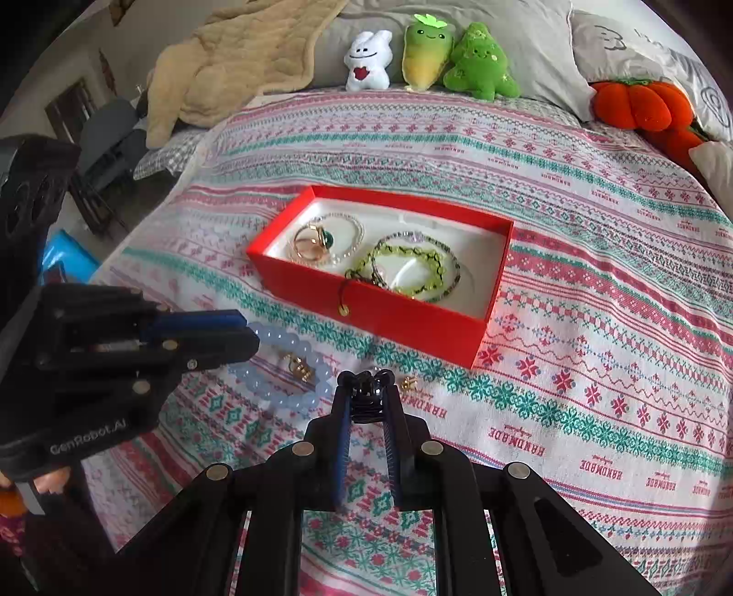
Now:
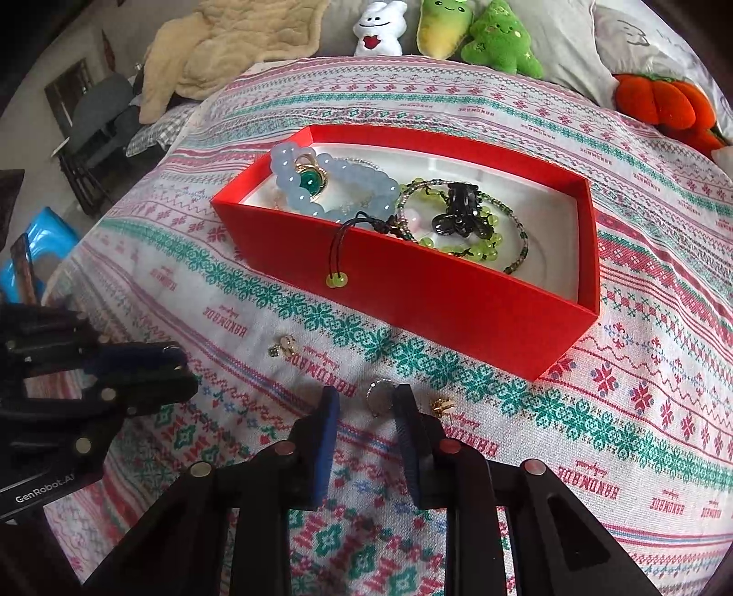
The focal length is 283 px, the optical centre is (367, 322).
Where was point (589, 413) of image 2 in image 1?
[513, 391]
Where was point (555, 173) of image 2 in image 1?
[489, 219]
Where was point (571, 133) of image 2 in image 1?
[534, 159]
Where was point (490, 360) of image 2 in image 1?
[439, 355]
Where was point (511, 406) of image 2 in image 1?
[453, 385]
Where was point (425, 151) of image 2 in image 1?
[397, 209]
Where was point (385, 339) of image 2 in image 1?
[370, 344]
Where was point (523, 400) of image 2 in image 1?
[462, 381]
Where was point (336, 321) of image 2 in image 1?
[337, 334]
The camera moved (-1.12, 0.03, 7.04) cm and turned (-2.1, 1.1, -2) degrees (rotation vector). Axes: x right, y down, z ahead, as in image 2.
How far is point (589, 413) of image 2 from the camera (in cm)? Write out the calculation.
In image 1: (513, 391)
Lens distortion: too large to triangulate
Depth by eye ≈ 9.5 cm
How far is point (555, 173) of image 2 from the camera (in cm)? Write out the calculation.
In image 1: (489, 219)
Lens distortion: too large to triangulate
Depth by eye ≈ 10.6 cm
